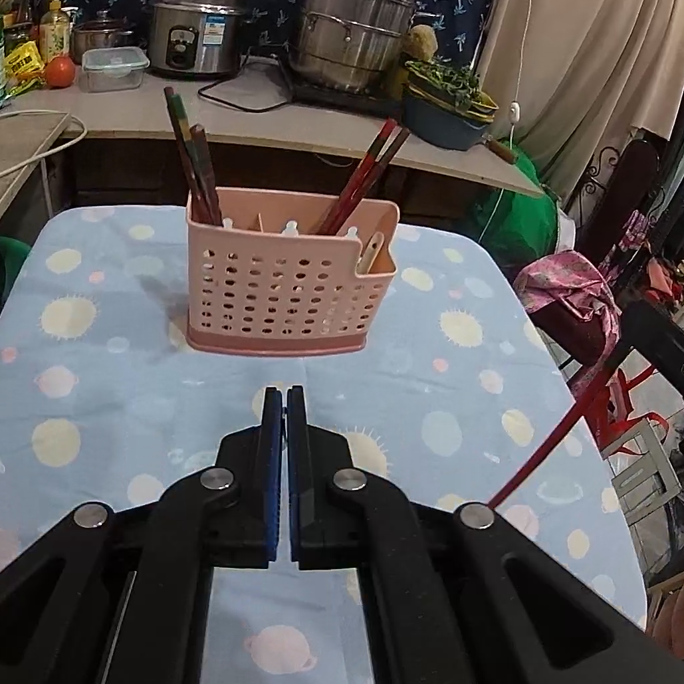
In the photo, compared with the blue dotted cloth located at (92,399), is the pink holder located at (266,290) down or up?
up

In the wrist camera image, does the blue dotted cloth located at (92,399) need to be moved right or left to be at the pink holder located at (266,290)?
right

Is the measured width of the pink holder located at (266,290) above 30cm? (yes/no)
No

